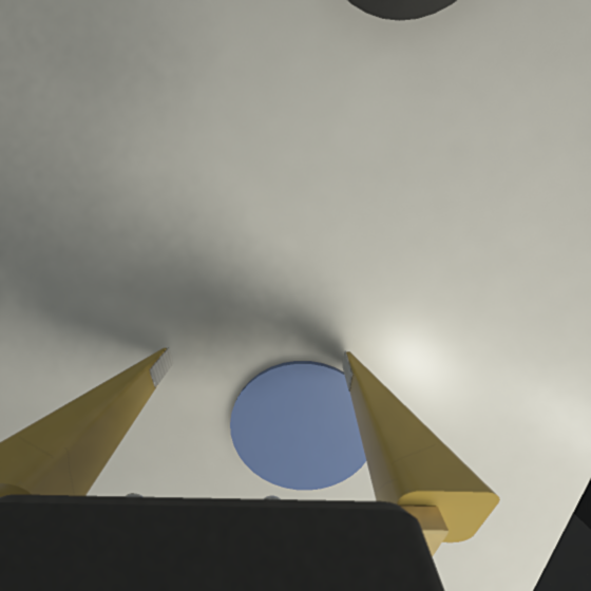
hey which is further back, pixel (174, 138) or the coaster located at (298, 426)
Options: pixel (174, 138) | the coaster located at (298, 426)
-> the coaster located at (298, 426)
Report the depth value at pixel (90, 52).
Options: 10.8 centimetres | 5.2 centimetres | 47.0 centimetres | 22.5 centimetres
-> 10.8 centimetres
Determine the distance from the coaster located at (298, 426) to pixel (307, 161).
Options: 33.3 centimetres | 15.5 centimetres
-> 15.5 centimetres
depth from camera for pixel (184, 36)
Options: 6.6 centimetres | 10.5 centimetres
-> 10.5 centimetres
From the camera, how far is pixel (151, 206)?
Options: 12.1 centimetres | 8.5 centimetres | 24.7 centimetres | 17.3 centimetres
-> 12.1 centimetres
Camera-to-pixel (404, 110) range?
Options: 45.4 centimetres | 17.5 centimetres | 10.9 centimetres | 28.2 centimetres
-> 10.9 centimetres
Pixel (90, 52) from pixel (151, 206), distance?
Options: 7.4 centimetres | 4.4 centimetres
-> 7.4 centimetres
